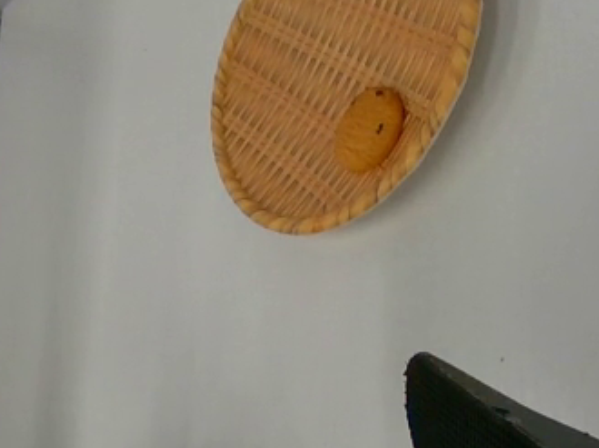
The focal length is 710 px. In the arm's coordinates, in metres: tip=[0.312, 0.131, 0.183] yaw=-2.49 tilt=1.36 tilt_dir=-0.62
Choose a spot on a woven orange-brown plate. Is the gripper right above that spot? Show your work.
Woven orange-brown plate: pixel (363, 2)
Where the gripper would land: (591, 422)
Offset right in the image ≈ -0.065 m
Offset up in the image ≈ 0.210 m
Image right, in the arm's axes = (cos(yaw), sin(yaw)) = (cos(-2.49), sin(-2.49)) = (-0.795, -0.606)
Image up, in the arm's axes = (-sin(yaw), cos(yaw)) = (0.606, -0.795)
Move = offset right · image right + offset up · image up = -0.065 · (-0.795, -0.606) + 0.210 · (0.606, -0.795) = (0.179, -0.128) m
Goal = tip + move = (0.312, 0.131) + (0.179, -0.128) = (0.491, 0.003) m
Length of the move = √(0.179² + (-0.128)²) = 0.220 m
Lined up (within 0.02 m)? 0.220 ≥ 0.02, so no
